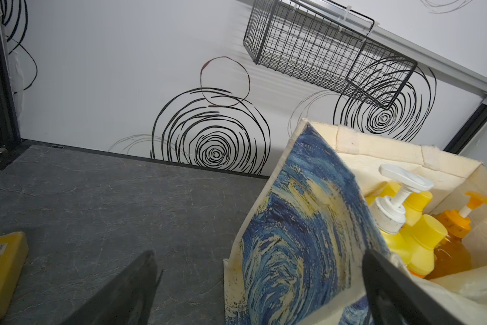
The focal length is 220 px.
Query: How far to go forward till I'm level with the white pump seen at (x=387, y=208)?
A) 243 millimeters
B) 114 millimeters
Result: B) 114 millimeters
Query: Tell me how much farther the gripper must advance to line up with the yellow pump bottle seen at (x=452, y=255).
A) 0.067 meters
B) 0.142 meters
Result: B) 0.142 meters
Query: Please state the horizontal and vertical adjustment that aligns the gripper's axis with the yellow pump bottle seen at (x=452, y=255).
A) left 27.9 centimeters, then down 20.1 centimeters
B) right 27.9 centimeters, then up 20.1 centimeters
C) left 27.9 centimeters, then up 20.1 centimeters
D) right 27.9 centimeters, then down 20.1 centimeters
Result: D) right 27.9 centimeters, then down 20.1 centimeters
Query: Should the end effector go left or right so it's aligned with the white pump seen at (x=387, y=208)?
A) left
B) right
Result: B) right
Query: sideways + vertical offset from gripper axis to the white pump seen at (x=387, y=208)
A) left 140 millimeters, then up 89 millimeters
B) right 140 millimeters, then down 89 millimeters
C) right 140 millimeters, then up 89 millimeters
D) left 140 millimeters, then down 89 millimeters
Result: B) right 140 millimeters, then down 89 millimeters
